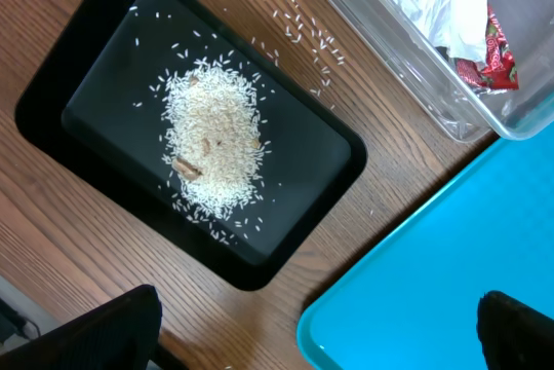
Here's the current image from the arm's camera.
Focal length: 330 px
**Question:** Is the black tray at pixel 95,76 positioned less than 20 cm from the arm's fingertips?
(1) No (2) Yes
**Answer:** (1)

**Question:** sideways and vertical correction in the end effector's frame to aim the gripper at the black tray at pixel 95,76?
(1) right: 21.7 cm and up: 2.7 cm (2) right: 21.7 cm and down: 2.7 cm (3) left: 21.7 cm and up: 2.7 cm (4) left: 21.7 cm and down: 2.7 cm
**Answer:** (3)

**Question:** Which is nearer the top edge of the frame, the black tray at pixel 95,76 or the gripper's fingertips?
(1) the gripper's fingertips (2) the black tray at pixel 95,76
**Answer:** (2)

